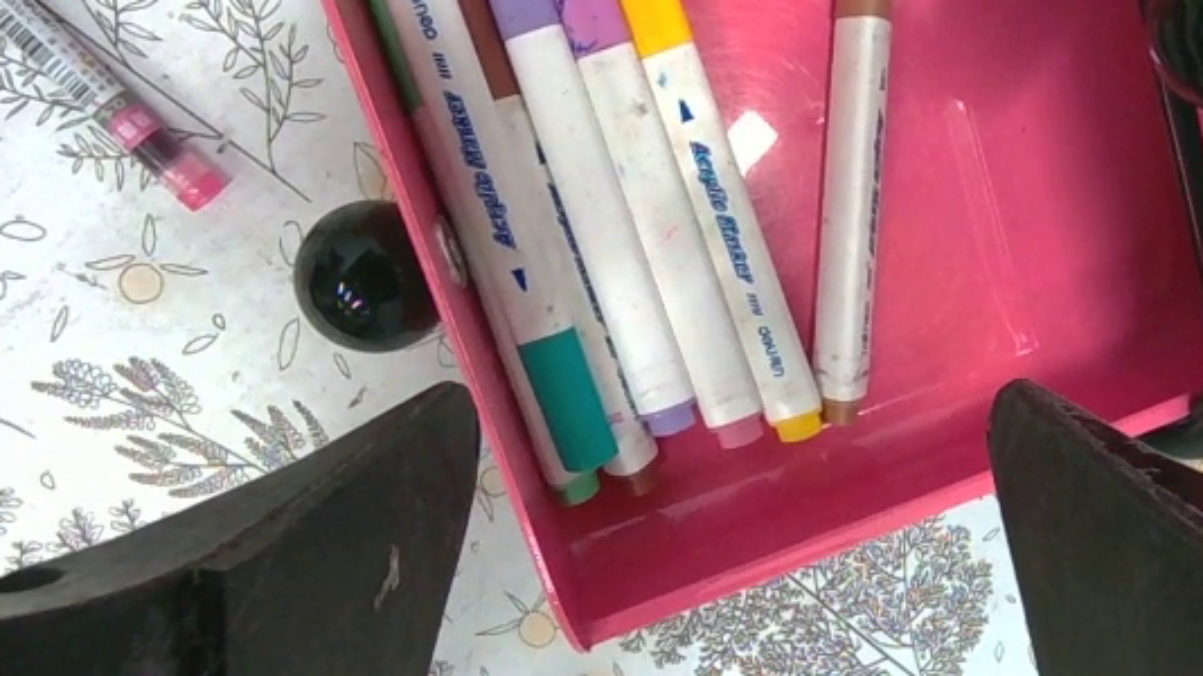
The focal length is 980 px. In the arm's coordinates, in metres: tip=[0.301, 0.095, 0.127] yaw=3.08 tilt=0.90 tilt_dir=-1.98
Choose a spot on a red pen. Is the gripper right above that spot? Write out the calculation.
Red pen: at (174, 163)
Spot straight below the gripper: (609, 353)
Offset right in the image ≈ -0.088 m
Offset up in the image ≈ 0.043 m
Image right, in the arm's axes = (cos(yaw), sin(yaw)) = (cos(3.08), sin(3.08)) = (-0.998, 0.062)
Image up, in the arm's axes = (-sin(yaw), cos(yaw)) = (-0.062, -0.998)
Move = offset right × image right + offset up × image up = -0.088 × (-0.998, 0.062) + 0.043 × (-0.062, -0.998) = (0.085, -0.048) m
New position = tip + move = (0.301, 0.095) + (0.085, -0.048) = (0.386, 0.047) m
Length of the move = √(0.085² + (-0.048)²) = 0.098 m
Lined up (within 0.02 m)? 0.098 ≥ 0.02, so no
